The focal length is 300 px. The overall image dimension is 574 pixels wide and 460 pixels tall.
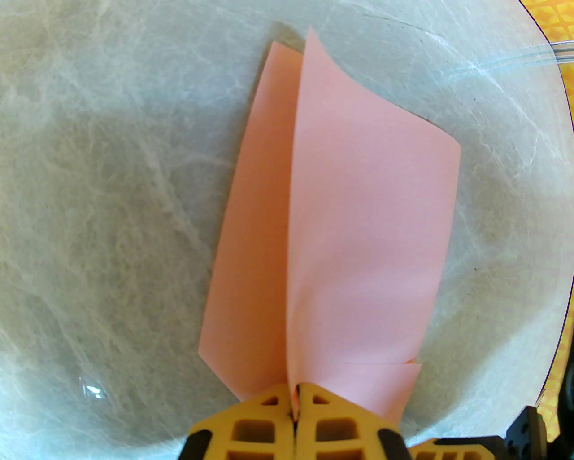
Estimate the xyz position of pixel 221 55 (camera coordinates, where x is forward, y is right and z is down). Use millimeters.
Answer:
(74, -19, -54)

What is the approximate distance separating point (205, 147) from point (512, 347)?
0.275 meters

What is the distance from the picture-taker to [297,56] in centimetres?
8.3

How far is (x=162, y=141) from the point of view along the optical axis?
0.072 meters

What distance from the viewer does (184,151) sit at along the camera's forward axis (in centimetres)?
7.5

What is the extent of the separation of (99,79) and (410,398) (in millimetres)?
184

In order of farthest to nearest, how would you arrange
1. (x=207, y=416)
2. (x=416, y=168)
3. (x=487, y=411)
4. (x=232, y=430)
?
1. (x=487, y=411)
2. (x=416, y=168)
3. (x=207, y=416)
4. (x=232, y=430)

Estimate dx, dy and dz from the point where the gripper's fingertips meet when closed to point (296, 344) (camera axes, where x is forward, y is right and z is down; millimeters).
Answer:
(3, 8, -12)

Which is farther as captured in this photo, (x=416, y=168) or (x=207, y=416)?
(x=416, y=168)

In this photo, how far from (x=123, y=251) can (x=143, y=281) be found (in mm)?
10

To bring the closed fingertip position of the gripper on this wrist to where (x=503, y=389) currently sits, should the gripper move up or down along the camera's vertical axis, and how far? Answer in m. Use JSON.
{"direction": "down", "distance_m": 0.100}

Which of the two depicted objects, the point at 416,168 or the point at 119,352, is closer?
the point at 119,352

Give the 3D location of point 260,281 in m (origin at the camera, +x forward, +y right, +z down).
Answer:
(0.087, -0.007, 0.012)

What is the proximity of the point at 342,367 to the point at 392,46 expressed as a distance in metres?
0.131

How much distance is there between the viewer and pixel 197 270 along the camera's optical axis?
0.263 feet

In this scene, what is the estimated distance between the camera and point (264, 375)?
91 mm

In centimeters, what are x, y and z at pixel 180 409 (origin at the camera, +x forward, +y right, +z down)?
(8.2, -3.4, 5.5)

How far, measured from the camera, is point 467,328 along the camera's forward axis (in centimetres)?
14.2

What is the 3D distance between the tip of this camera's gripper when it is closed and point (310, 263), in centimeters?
4.1

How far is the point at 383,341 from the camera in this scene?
0.112m

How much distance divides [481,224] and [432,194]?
5.0 cm

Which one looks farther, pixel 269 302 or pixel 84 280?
pixel 269 302

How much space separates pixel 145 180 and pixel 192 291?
0.033 metres

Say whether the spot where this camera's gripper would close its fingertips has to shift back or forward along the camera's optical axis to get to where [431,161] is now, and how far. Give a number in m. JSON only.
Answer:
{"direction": "forward", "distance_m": 0.021}

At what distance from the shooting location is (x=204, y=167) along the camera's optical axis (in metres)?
0.077

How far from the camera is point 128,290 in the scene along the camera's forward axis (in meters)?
0.073

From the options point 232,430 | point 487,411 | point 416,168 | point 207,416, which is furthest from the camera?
point 487,411
